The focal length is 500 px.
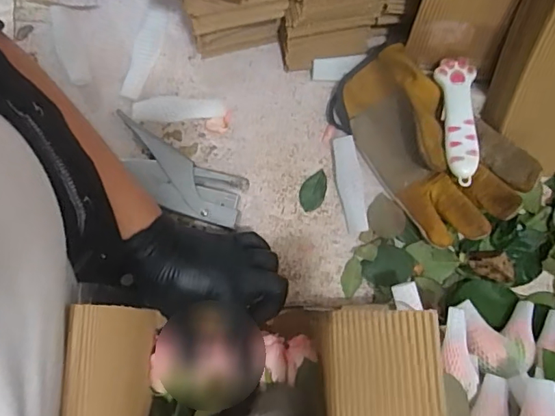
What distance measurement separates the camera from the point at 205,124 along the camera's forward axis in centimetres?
48.4

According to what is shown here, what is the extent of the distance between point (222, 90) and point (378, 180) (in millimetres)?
177

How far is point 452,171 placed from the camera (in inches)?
17.19

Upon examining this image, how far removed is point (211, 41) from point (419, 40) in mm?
188

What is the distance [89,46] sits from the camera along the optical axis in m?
0.50

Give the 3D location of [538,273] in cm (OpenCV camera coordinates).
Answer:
(24.2, 6.0, 46.2)

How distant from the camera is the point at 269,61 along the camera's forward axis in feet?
1.64

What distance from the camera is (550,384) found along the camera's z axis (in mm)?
349

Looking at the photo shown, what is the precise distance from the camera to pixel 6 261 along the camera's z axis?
18.3cm

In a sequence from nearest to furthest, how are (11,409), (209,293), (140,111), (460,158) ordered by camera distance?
(11,409) < (209,293) < (460,158) < (140,111)

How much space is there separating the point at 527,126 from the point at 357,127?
0.487 ft

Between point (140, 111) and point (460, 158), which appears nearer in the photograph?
point (460, 158)

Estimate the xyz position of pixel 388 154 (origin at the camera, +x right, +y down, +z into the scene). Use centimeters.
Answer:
(10.4, -5.0, 46.9)

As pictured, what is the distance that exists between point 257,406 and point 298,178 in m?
0.21

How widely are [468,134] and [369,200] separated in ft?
0.35

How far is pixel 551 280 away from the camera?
46.3cm

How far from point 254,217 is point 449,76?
218 mm

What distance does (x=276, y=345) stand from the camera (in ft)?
1.31

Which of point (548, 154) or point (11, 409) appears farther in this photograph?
point (548, 154)

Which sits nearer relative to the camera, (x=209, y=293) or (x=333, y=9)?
(x=209, y=293)

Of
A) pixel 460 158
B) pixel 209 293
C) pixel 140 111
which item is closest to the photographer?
pixel 209 293

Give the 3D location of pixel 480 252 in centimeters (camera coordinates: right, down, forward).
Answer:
(18.7, 4.1, 46.1)

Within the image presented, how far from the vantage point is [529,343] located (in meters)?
0.43
